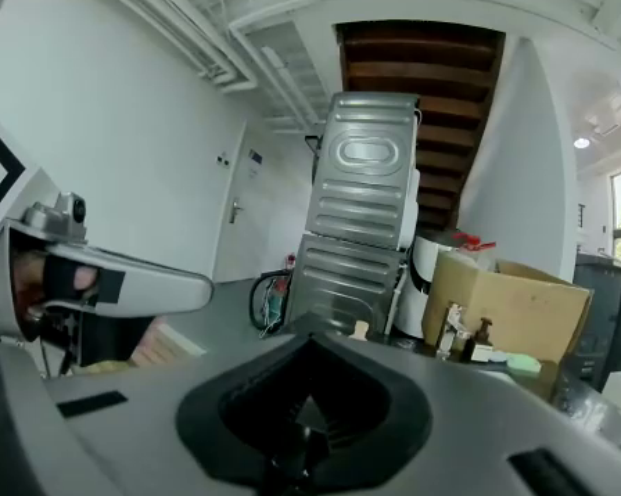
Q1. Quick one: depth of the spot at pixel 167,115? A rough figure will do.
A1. It's roughly 144 cm from the lens.

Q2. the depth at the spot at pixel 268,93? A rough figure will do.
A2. It's about 207 cm away.

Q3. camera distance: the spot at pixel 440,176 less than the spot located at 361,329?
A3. no

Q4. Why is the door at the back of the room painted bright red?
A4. The door isn't red; it's white or pale grey.

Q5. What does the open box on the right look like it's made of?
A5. Brown cardboard

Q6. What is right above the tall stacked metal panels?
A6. The underside of a brown staircase

